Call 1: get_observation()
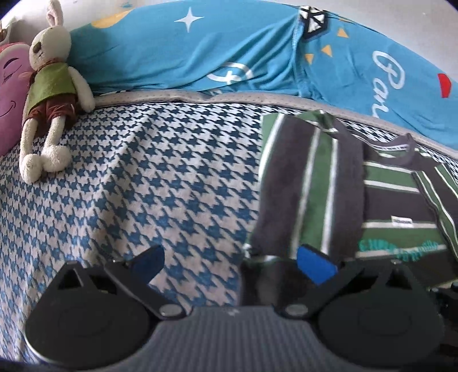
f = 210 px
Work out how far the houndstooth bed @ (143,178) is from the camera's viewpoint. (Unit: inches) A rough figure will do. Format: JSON {"answer_in": 9}
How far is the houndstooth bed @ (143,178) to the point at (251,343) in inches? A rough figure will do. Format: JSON {"answer_in": 8}
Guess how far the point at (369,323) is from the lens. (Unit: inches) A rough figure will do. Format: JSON {"answer_in": 2}
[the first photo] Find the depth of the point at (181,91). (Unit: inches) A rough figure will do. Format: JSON {"answer_in": 12}
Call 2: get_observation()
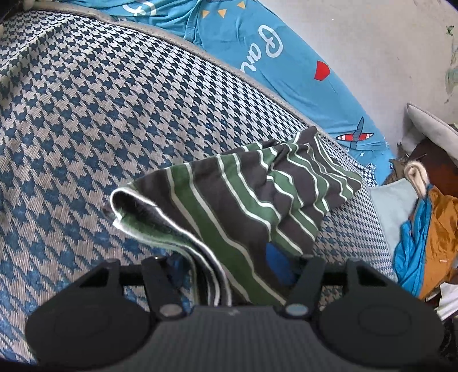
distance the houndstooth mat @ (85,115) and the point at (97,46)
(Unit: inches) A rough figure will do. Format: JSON {"answer_in": 6}
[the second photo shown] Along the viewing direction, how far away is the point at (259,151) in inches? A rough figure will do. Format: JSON {"answer_in": 11}
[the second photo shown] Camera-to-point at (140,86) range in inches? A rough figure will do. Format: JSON {"answer_in": 9}
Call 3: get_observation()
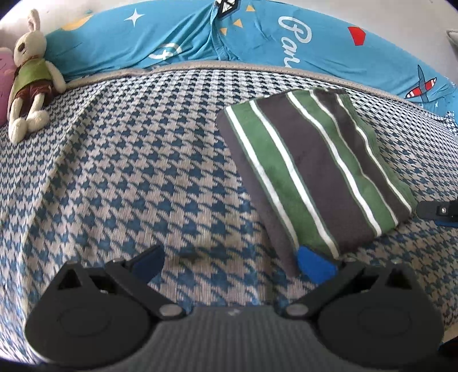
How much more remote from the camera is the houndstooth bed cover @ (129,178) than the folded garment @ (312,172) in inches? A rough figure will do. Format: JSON {"answer_in": 1}
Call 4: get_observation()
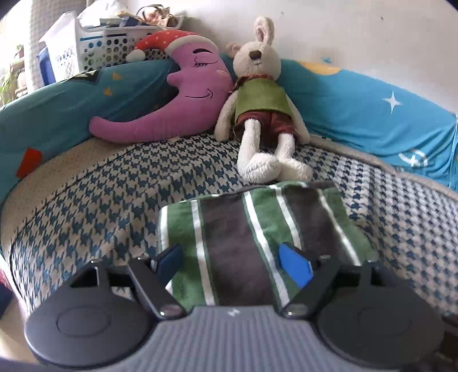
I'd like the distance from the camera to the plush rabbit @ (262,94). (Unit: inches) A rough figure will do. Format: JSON {"answer_in": 13}
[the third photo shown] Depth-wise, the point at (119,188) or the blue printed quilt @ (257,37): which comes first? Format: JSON {"answer": "point at (119,188)"}
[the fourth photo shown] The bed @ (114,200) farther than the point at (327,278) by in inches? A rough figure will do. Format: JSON {"answer_in": 6}
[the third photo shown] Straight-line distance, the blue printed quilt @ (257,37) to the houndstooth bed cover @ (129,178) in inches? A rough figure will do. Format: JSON {"answer_in": 15}
